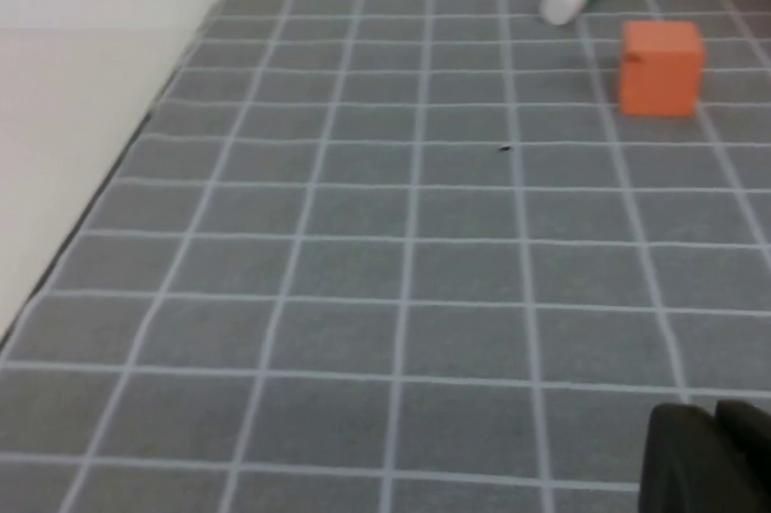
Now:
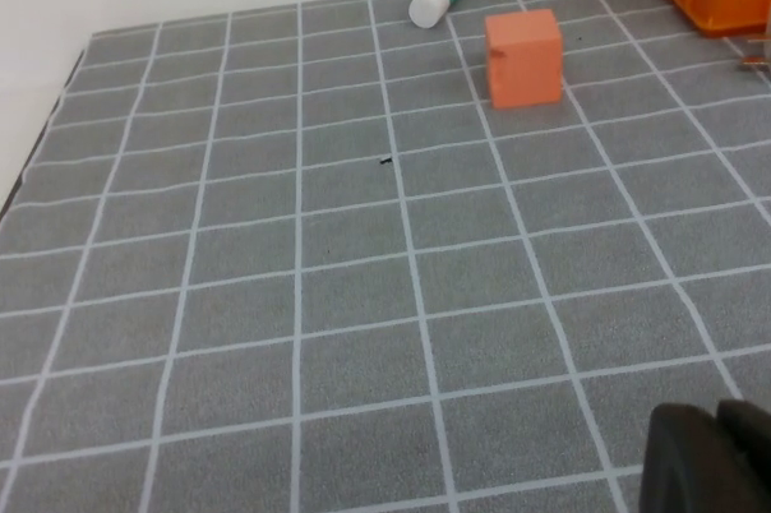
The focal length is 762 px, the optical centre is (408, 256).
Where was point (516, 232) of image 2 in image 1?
[634, 239]
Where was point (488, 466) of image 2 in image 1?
[585, 459]
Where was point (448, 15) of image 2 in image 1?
[581, 16]
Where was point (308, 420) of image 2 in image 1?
[408, 382]
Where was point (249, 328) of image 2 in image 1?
[358, 286]
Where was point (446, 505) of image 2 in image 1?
[539, 489]
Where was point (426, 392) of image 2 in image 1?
[528, 377]
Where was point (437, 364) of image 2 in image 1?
[541, 352]
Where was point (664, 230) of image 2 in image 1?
out of view
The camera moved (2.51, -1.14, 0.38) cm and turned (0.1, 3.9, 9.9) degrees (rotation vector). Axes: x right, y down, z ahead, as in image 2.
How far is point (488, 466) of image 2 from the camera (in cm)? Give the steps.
Same point in image 1: (585, 459)
Lens distortion: small
With the camera's turn undone = (585, 459) rotated by (-0.1, -3.9, -9.9) degrees = (563, 429)
Disparity in x = 563 - 488 = 75 px
Pixels from centre = 563 - 408 = 155 px
Depth = (focal length · move right - pixels from centre · move ahead) / disparity = (762 · 2.51 - 155 · 0.38) / 75 = (1912.62 - 58.9) / 75 = 1853.72 / 75 = 24.7 cm
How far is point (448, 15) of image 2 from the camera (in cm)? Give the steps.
Same point in image 1: (581, 16)
Lens distortion: small
With the camera's turn undone = (581, 16) rotated by (-0.1, -3.9, -9.9) degrees = (484, -1)
Disparity in x = 484 - 448 = 36 px
Pixels from centre = 484 - 408 = 76 px
Depth = (focal length · move right - pixels from centre · move ahead) / disparity = (762 · 2.51 - 76 · 0.38) / 36 = (1912.62 - 28.88) / 36 = 1883.74 / 36 = 52.3 cm
